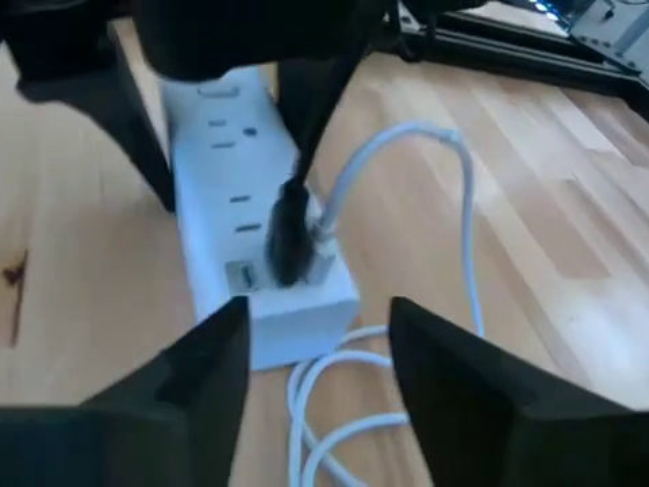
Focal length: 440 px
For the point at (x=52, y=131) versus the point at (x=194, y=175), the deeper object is the point at (x=52, y=131).
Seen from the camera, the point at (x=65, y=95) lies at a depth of 12.2 centimeters.
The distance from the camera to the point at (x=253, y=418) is 14.7 centimeters.
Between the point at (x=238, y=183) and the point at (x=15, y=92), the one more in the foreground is the point at (x=238, y=183).
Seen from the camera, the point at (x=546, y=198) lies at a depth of 30.7 centimeters.
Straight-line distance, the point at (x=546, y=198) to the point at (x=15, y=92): 31.9 centimeters.
